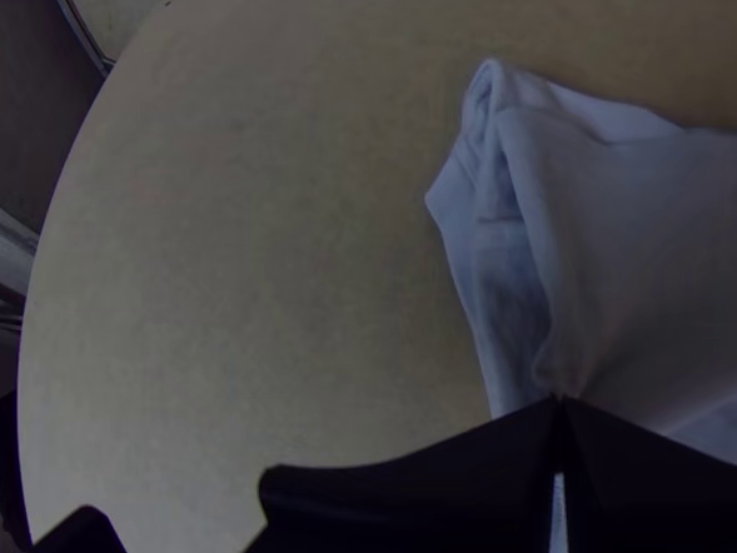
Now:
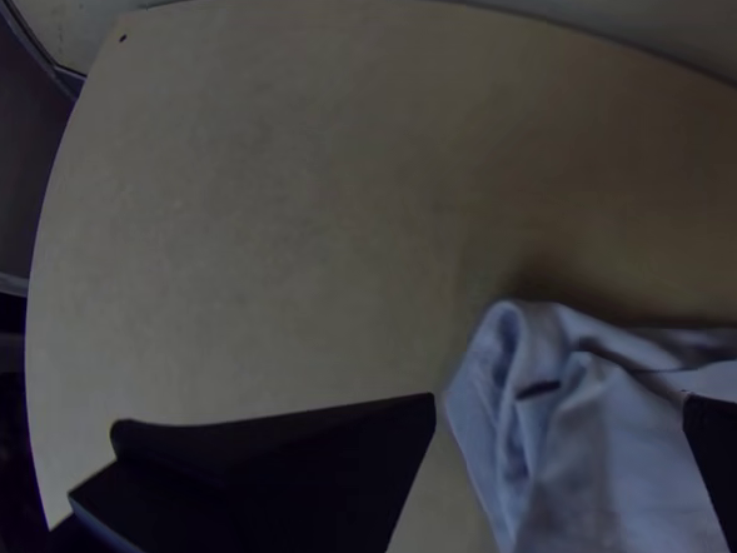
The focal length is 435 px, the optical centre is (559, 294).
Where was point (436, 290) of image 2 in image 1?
[424, 96]
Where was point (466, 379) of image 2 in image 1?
[451, 163]
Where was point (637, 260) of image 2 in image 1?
[632, 77]
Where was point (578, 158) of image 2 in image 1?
[560, 11]
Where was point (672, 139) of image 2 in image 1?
[652, 4]
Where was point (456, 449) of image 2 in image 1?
[436, 234]
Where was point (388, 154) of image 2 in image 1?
[387, 19]
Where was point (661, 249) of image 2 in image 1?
[656, 71]
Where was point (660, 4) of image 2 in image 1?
out of view
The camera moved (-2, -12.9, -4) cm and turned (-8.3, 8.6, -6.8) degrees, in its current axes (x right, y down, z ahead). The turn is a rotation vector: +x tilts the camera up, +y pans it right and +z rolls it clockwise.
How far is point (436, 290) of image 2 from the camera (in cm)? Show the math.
Same point in image 1: (424, 96)
Lens distortion: too large to triangulate
Depth by eye ≈ 20.1 cm
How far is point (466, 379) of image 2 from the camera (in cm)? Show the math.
Same point in image 1: (451, 163)
Lens distortion: too large to triangulate
Depth by eye ≈ 19.8 cm
